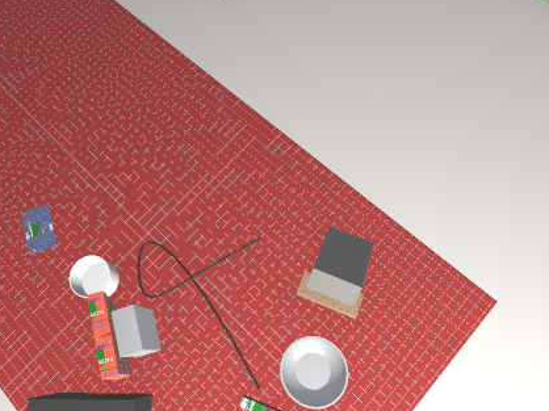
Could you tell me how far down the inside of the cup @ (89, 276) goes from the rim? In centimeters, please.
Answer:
4.4
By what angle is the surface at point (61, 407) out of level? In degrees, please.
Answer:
0
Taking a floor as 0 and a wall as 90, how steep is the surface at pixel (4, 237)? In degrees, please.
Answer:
0
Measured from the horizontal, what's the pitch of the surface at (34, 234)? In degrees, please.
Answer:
0
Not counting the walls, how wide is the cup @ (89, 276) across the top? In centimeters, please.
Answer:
6.7
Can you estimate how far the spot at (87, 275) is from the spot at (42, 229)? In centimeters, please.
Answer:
13.5
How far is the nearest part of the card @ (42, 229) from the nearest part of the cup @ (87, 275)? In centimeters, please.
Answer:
8.3
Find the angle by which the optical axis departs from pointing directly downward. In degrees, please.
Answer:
17
